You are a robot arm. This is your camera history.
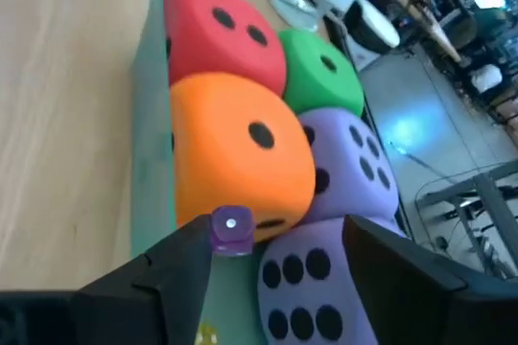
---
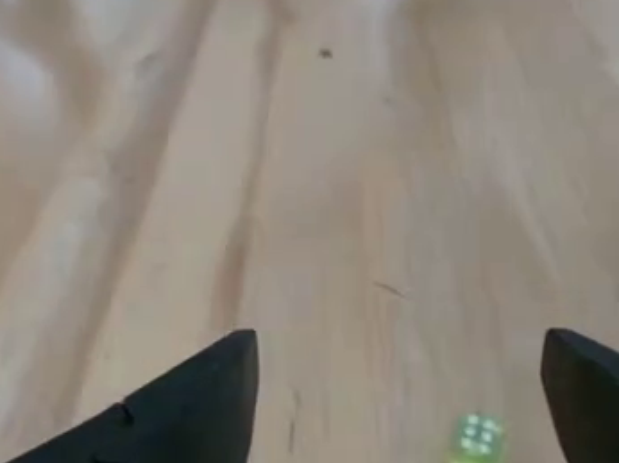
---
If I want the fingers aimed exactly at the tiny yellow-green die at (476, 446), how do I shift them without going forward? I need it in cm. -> right by 2.8 centimeters, down by 5.6 centimeters
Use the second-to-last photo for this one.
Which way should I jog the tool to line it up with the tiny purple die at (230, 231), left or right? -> left
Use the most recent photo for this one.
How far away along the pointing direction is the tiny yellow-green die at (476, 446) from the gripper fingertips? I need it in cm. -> about 4.7 centimeters
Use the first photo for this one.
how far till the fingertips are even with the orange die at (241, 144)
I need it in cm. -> about 5.3 centimeters
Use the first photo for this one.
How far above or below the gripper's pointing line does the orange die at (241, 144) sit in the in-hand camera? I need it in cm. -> up by 1.6 centimeters
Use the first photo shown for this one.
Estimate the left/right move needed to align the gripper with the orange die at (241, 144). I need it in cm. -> left by 1.4 centimeters
